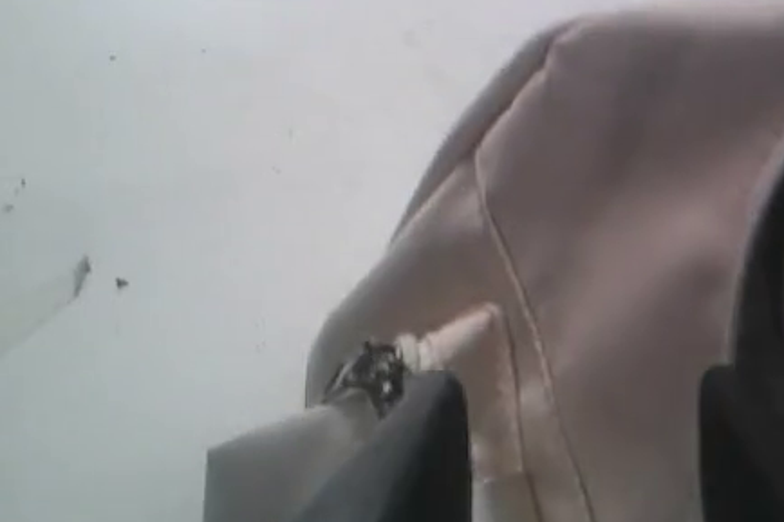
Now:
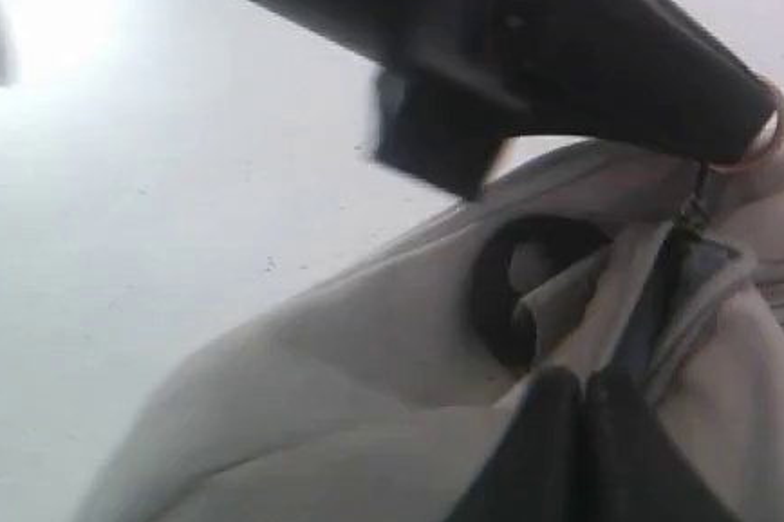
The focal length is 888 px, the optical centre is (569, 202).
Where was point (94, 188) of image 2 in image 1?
out of view
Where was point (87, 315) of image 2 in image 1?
[416, 25]
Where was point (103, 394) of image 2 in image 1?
[423, 91]
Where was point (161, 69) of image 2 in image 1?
out of view
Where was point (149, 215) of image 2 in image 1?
out of view
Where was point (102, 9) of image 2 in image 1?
out of view
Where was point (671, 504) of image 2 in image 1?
on the gripper
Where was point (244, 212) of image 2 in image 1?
out of view
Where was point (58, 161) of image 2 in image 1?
out of view
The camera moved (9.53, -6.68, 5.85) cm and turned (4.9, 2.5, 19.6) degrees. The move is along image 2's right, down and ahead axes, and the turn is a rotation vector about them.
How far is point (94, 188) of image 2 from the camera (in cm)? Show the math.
Same point in image 1: out of view, so can't triangulate
Estimated depth ≈ 44.0 cm
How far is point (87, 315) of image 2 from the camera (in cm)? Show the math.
Same point in image 1: (416, 25)
Lens distortion: small
Without the rotation = (416, 25) rotated by (-4.9, -2.5, -19.6) degrees = (340, 168)
Parallax in x = 340 - 87 = 253 px
Pixels from centre = 340 - 569 = -229 px
Depth = (focal length · move right - pixels from centre · move ahead) / parallax = (888 · 9.53 - (-229) · 5.85) / 253 = (8462.64 - (-1339.65)) / 253 = 9802.29 / 253 = 38.7 cm
